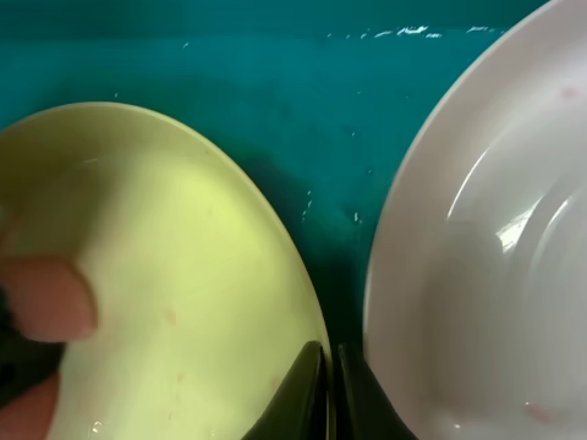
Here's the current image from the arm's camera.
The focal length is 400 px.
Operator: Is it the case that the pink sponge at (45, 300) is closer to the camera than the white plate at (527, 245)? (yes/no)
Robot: No
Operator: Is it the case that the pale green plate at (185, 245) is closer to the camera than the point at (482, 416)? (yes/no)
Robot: No
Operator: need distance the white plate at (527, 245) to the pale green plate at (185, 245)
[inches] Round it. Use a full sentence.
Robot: The pale green plate at (185, 245) lies at a distance from the white plate at (527, 245) of about 4 in.
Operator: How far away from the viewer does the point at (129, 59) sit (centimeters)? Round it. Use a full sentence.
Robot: The point at (129, 59) sits 16 cm from the camera.
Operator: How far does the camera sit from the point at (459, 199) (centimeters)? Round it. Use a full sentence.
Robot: The camera is separated from the point at (459, 199) by 11 cm.
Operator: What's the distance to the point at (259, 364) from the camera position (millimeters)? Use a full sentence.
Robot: Along the camera's viewing axis, the point at (259, 364) is 116 mm out.
